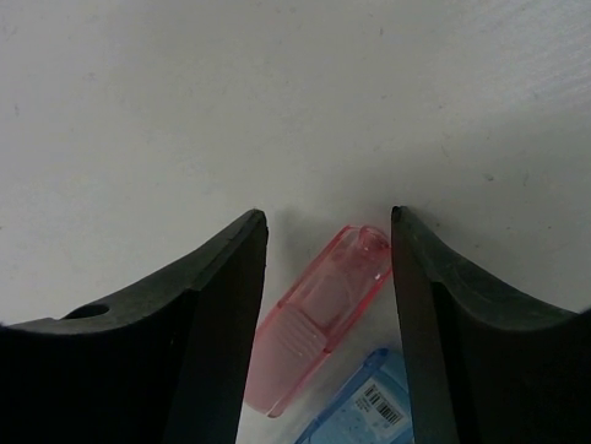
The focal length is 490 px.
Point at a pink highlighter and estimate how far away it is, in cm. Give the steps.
Position in the image: (312, 318)
Opposite edges: (285, 294), (340, 339)
Span in the image = sqrt((340 - 285)^2 + (339 - 294)^2) = 71 px
True span: about 2.5 cm
Depth = focal length * true span / span in the image = 490 * 2.5 / 71 = 17.3 cm
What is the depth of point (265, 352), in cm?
17.7
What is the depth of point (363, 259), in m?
0.16
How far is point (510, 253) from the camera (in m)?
0.14
